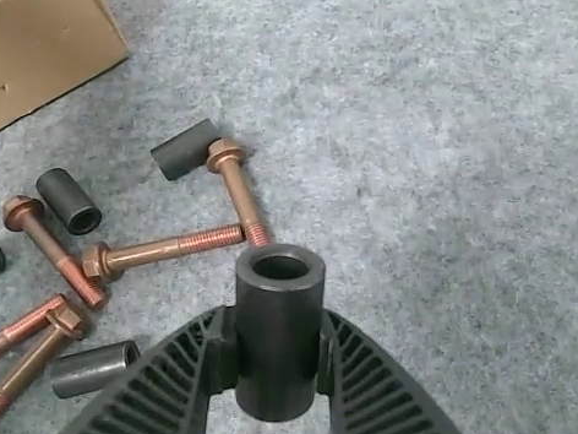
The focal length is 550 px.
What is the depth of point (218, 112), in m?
0.301
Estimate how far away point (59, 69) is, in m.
0.305
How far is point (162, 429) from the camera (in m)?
0.091
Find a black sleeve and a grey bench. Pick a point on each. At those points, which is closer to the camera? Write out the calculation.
Black sleeve: pixel (281, 294), depth ≈ 11.6 cm
Grey bench: pixel (491, 124), depth ≈ 27.2 cm
Depths: 11.6 < 27.2
Closer: black sleeve
